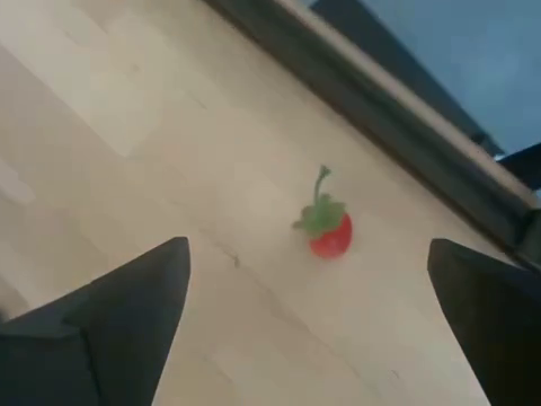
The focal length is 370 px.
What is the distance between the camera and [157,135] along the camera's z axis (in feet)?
0.652

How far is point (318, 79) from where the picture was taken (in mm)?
194

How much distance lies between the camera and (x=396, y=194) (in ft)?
0.637

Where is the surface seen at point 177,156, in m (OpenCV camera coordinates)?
(-0.050, -0.025, 0.198)

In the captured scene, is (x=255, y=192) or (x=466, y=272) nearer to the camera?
(x=466, y=272)

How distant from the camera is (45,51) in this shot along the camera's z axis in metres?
0.205

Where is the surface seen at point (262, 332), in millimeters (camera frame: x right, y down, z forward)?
(-4, 65, 188)

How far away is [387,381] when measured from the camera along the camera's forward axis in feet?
0.604

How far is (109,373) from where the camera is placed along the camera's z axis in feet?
0.227

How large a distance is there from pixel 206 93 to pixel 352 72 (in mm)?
77

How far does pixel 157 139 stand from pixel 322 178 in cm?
9.1

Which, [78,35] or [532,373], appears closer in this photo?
[532,373]

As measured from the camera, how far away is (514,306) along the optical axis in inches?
2.98

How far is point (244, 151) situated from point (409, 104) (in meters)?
0.087

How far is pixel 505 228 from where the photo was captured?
18.2 cm

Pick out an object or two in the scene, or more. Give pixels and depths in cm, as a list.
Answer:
- small red stemmed toy fruit (329, 234): 18.6 cm
